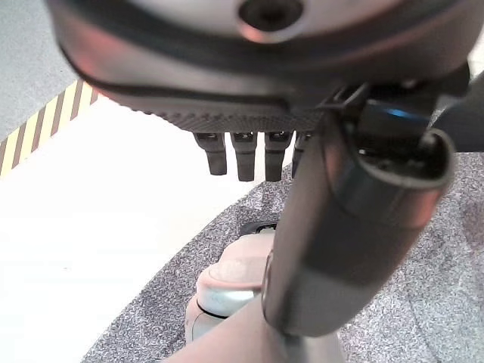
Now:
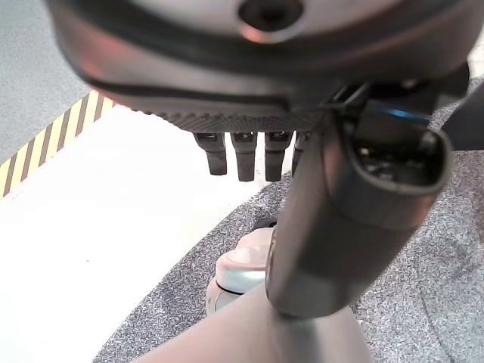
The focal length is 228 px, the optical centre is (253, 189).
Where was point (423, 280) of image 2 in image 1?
[411, 283]
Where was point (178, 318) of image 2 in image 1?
[162, 327]
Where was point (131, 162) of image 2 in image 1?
[110, 164]
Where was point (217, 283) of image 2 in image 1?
[197, 302]
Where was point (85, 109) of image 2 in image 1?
[61, 106]
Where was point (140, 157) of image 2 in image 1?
[120, 158]
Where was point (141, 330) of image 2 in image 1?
[123, 340]
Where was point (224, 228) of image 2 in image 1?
[210, 233]
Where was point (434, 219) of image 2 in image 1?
hidden
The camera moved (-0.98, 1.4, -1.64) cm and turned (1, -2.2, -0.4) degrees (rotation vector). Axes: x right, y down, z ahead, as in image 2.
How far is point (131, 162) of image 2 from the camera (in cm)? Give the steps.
Same point in image 1: (110, 164)
Lens distortion: small
Without the rotation = (110, 164) rotated by (-1, 2.2, 0.4) degrees = (122, 168)
Shift in x = 122 - 131 = -9 px, too small to triangulate
Depth ≈ 53.0 cm
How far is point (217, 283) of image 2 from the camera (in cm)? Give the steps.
Same point in image 1: (197, 302)
Lens distortion: small
Without the rotation = (197, 302) rotated by (-1, 2.2, 0.4) degrees = (205, 306)
Shift in y = 306 - 283 = 23 px
Pixels from centre = 306 - 189 = 117 px
Depth = (focal length · move down - pixels from centre · move ahead) / shift = (228 · 1.4 - 117 · (-1.64)) / 23 = (319.2 - (-191.88)) / 23 = 511.08 / 23 = 22.2 cm
